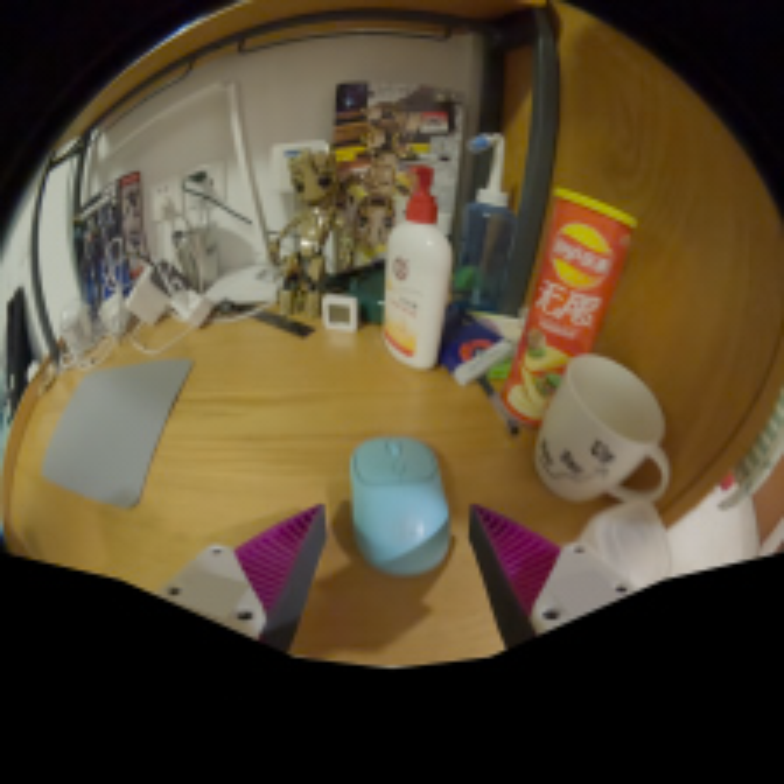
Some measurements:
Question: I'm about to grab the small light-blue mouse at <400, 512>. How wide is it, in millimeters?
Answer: ~58 mm

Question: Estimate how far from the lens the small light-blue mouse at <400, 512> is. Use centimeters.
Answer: ~17.4 cm

